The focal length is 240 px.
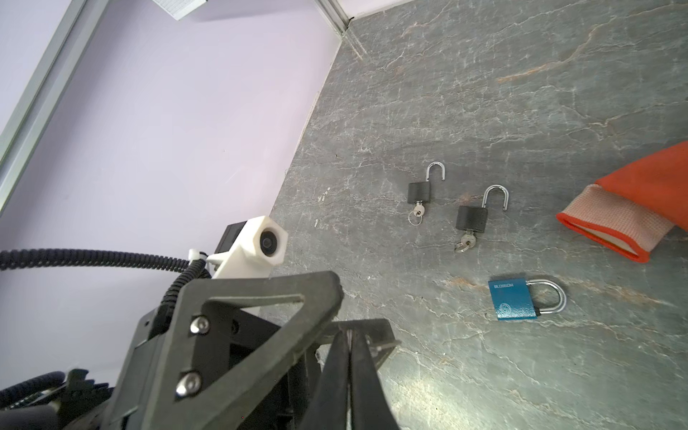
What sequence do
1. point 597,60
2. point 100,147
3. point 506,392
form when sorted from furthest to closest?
point 100,147 → point 597,60 → point 506,392

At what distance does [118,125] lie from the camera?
0.410 m

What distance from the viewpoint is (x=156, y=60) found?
0.427 m

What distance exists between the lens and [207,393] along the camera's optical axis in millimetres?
84

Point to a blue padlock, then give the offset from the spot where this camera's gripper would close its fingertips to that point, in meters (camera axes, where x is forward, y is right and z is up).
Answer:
(515, 299), offset (0.152, 0.172, -0.038)

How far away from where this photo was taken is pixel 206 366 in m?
0.098

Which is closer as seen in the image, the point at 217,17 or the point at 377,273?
the point at 377,273

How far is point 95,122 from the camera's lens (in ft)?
1.286

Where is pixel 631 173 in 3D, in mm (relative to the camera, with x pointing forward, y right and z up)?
(213, 251, 28)

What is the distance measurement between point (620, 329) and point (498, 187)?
0.159m

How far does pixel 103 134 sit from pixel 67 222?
0.476 feet

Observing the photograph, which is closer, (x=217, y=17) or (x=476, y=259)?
(x=476, y=259)

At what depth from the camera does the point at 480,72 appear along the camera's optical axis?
36.0 centimetres

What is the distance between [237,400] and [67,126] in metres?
0.524

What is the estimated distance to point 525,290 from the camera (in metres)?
0.244

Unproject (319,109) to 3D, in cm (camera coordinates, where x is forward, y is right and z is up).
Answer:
(58.9, -7.0, 22.3)

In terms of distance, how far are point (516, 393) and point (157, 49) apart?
688mm

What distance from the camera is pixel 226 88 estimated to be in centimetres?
50.9
